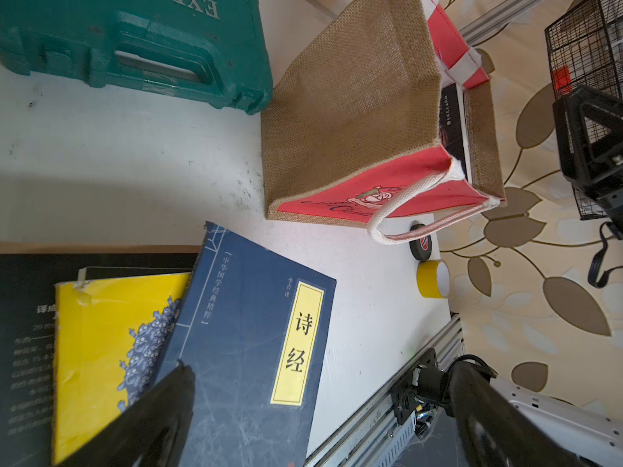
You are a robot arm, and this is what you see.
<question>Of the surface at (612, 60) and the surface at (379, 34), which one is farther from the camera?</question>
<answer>The surface at (612, 60)</answer>
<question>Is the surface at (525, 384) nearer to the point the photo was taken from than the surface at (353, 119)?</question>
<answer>No</answer>
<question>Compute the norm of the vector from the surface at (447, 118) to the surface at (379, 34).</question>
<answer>19.1 cm</answer>
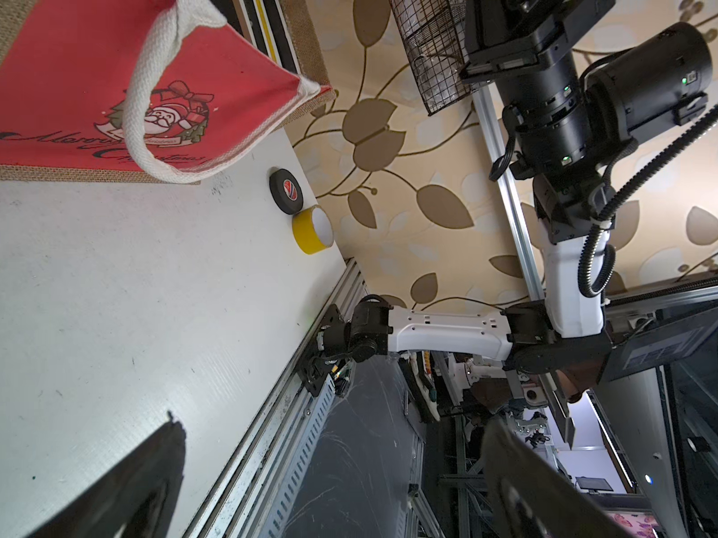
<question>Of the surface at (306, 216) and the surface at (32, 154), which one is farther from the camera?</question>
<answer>The surface at (306, 216)</answer>
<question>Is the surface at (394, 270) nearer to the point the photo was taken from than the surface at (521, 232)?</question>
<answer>No</answer>
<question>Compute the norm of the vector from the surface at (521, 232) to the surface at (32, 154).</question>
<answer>78.8 cm</answer>
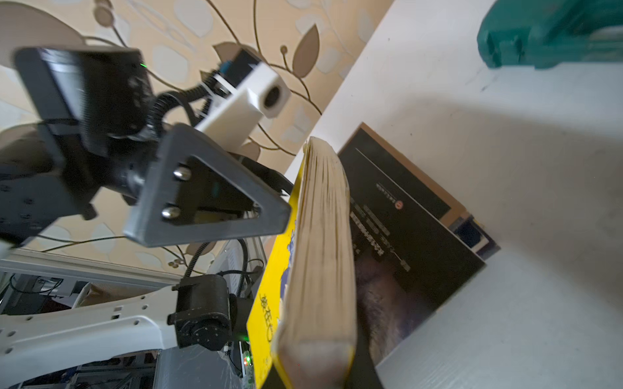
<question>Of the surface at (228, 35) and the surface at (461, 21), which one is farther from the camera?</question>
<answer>The surface at (228, 35)</answer>
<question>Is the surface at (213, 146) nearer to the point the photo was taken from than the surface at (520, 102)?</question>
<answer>Yes</answer>
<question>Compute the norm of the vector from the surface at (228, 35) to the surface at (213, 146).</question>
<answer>46.1 cm</answer>
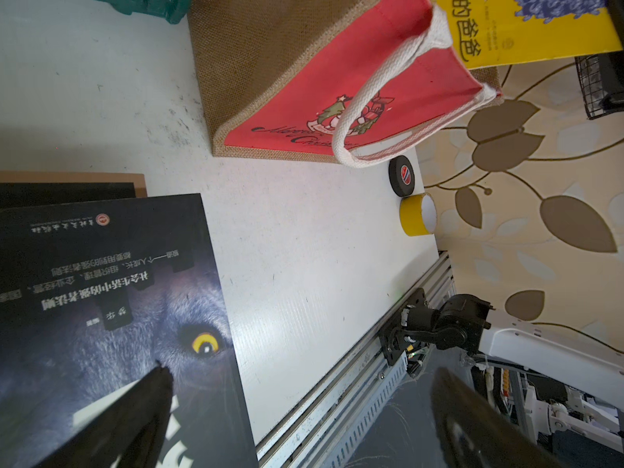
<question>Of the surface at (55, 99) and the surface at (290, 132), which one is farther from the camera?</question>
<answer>The surface at (290, 132)</answer>
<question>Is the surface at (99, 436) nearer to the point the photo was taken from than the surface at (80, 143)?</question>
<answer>Yes</answer>
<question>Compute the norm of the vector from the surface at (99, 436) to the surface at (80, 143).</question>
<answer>25.0 cm</answer>
